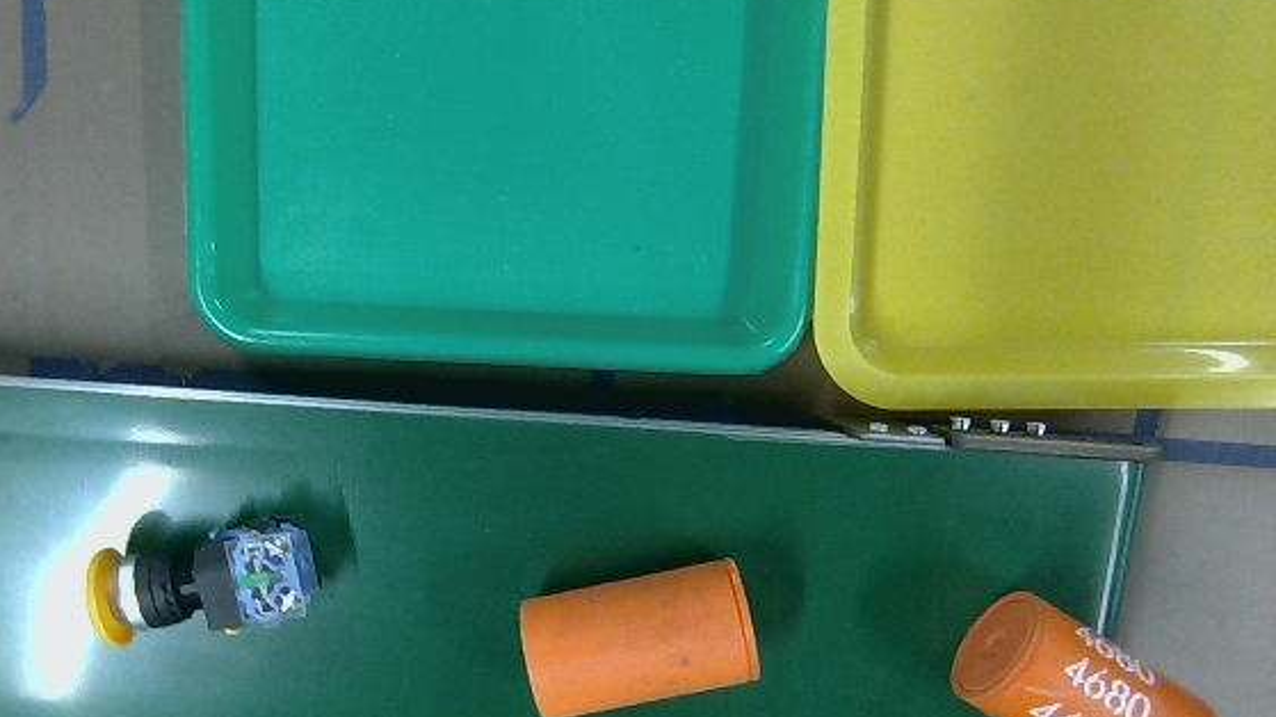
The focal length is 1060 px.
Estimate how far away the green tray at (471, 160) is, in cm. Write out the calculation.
Actual size ~ 24.8 cm
Opposite edges: (188, 168), (816, 168)
Size in the image = 816 - 188 = 628 px
Distance = focal length * actual size / size in the image = 1060 * 24.8 / 628 = 41.9 cm
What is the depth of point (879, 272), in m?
0.45
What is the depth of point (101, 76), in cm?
43.5
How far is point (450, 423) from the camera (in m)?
0.40
